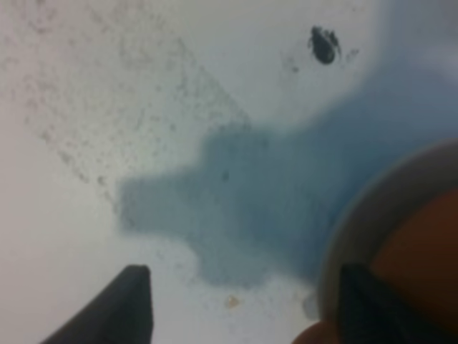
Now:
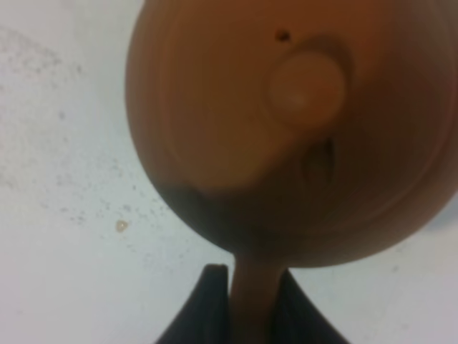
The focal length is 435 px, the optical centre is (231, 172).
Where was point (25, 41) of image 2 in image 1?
[224, 96]
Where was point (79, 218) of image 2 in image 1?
[191, 281]
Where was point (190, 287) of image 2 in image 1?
out of view
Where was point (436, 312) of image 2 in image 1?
out of view
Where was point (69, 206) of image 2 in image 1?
[186, 267]
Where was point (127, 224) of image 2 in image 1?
[238, 302]
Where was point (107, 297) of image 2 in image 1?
out of view
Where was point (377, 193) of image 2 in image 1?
out of view
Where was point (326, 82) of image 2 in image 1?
out of view
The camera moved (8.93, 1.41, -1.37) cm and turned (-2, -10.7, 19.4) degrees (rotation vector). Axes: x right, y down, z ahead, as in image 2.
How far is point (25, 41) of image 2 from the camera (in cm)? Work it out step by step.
In image 1: (224, 96)
Lens distortion: small
Without the rotation = (224, 96) rotated by (2, 10.7, -19.4) degrees = (277, 73)
Disparity in x = 277 - 25 = 252 px
Pixels from centre = 277 - 231 = 46 px
Depth = (focal length * move right - pixels from centre * move ahead) / disparity = (435 * 8.93 - 46 * (-1.37)) / 252 = (3884.55 - (-63.02)) / 252 = 3947.57 / 252 = 15.7 cm
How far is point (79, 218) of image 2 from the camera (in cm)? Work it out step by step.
In image 1: (191, 281)
Lens distortion: small
Without the rotation = (191, 281) rotated by (2, 10.7, -19.4) degrees = (307, 259)
Disparity in x = 307 - 79 = 228 px
Pixels from centre = 307 - 231 = 76 px
Depth = (focal length * move right - pixels from centre * move ahead) / disparity = (435 * 8.93 - 76 * (-1.37)) / 228 = (3884.55 - (-104.12)) / 228 = 3988.67 / 228 = 17.5 cm
